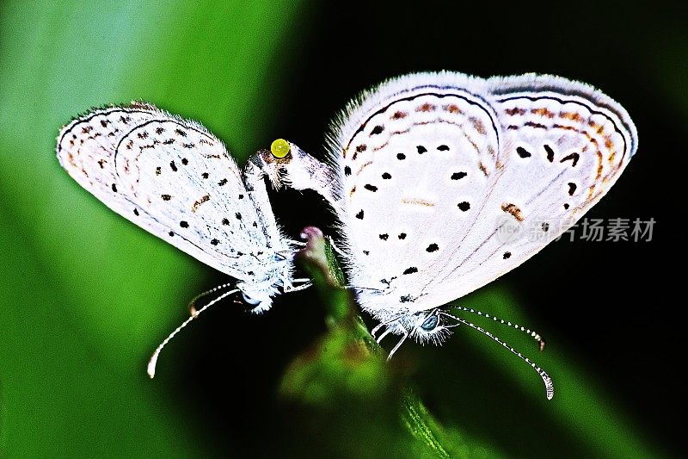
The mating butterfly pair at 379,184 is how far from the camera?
approx. 5 cm
